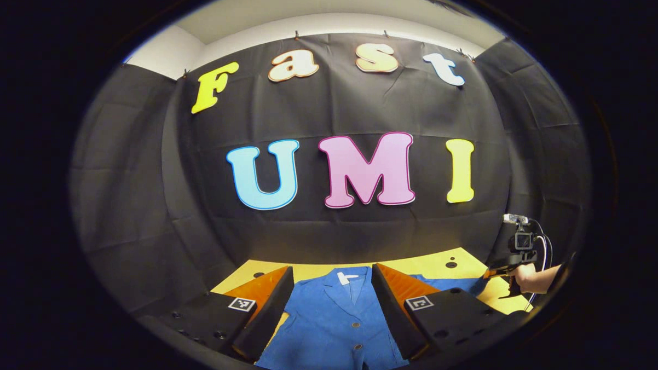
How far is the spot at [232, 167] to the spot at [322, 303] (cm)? ~72 cm
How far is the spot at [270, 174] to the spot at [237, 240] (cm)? ~44 cm
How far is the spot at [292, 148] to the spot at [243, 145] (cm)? ~23 cm
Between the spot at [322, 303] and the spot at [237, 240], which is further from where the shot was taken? The spot at [237, 240]
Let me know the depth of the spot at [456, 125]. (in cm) ~56 cm
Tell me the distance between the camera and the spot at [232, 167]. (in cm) ~70 cm
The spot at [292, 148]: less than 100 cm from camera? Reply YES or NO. YES
